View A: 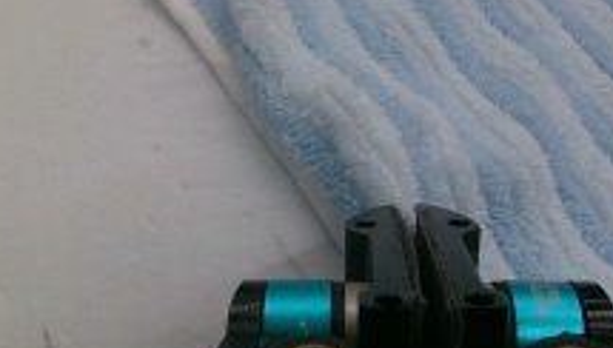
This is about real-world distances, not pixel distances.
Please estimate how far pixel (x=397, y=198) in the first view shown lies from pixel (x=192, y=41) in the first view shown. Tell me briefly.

It comes to 2.7 inches.

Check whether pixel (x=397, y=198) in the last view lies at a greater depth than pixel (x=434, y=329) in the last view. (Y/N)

Y.

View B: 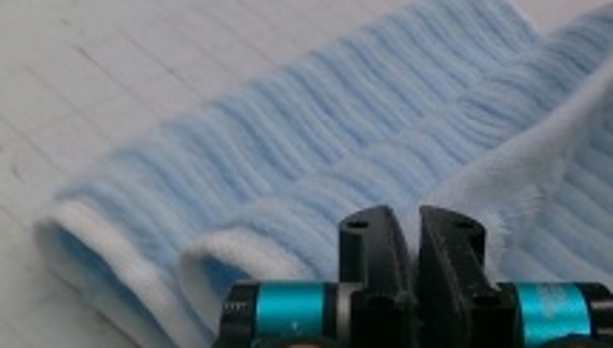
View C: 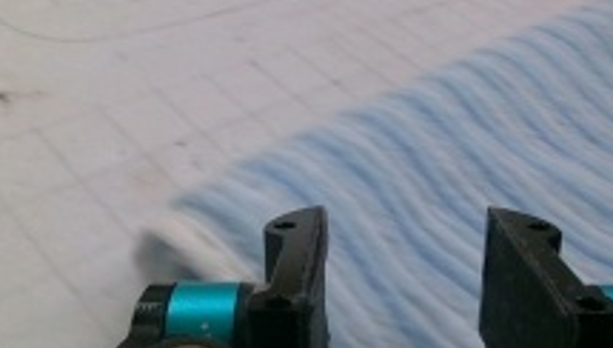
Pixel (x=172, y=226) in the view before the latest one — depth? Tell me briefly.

It's 6.2 inches away.

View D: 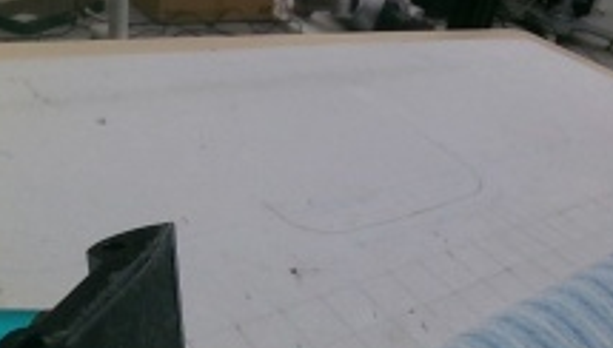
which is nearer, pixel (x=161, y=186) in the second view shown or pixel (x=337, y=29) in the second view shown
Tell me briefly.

Pretty sure it's pixel (x=161, y=186) in the second view shown.

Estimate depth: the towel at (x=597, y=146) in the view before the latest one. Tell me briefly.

It's roughly 8.9 inches from the lens.

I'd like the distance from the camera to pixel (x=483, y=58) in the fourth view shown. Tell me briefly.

Maybe 23.6 inches.

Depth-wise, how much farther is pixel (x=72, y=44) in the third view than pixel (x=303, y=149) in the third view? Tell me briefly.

1.3 inches, approximately.

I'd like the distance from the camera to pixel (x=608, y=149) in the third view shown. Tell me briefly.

8.8 inches, roughly.

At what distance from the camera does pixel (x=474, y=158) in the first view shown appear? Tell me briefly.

5.5 inches.

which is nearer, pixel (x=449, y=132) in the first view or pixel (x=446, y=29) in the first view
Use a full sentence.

It looks like pixel (x=449, y=132) in the first view is nearer.

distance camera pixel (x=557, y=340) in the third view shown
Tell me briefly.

Approximately 2.8 inches.

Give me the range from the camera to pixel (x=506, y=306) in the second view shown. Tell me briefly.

Its depth is about 2.9 inches.

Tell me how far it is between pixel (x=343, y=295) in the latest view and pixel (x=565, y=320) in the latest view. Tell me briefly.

Around 3.7 inches.

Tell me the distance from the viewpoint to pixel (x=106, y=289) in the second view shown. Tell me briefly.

Around 6.0 inches.

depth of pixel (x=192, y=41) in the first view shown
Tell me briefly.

It's 5.9 inches away.

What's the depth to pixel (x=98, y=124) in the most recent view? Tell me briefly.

About 13.8 inches.

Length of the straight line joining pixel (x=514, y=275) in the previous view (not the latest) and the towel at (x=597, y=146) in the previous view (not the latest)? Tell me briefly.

It's about 6.3 inches.

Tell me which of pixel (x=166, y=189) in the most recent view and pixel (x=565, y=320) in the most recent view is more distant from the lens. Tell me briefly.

It would be pixel (x=166, y=189) in the most recent view.

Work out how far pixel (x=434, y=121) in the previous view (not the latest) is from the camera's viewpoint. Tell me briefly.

Roughly 8.2 inches from the viewpoint.

